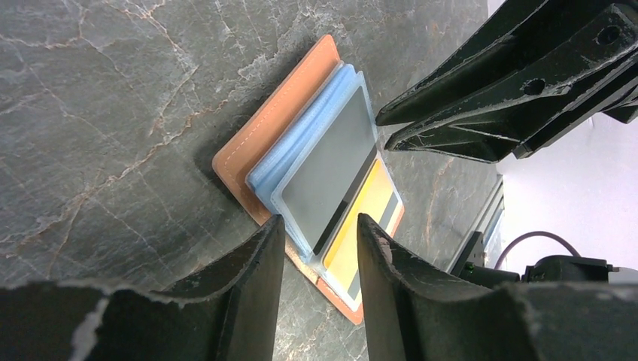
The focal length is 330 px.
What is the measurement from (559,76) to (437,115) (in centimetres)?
5.8

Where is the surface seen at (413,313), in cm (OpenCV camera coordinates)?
(1.5, 2.3, 5.5)

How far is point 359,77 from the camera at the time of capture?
7.44 inches

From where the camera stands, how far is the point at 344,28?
213mm

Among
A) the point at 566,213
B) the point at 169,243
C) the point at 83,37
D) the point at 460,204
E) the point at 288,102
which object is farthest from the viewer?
the point at 566,213

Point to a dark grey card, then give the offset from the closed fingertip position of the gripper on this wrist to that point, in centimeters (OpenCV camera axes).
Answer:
(332,177), offset (0.6, -2.1, 2.9)

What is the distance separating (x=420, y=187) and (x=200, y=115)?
0.24 meters

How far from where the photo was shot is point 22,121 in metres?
0.09

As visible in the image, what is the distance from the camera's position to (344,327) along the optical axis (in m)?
0.22

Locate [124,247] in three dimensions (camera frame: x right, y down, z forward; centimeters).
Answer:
(-7.0, 2.3, 11.4)

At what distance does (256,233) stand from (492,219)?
55.7 centimetres

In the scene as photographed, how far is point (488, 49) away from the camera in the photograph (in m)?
0.18

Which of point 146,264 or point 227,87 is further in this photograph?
point 227,87

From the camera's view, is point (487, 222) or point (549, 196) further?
point (549, 196)

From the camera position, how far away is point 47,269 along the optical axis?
3.84 inches

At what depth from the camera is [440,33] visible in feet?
1.15

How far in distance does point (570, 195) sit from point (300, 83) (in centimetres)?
62.0

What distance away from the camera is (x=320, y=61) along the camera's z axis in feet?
0.58
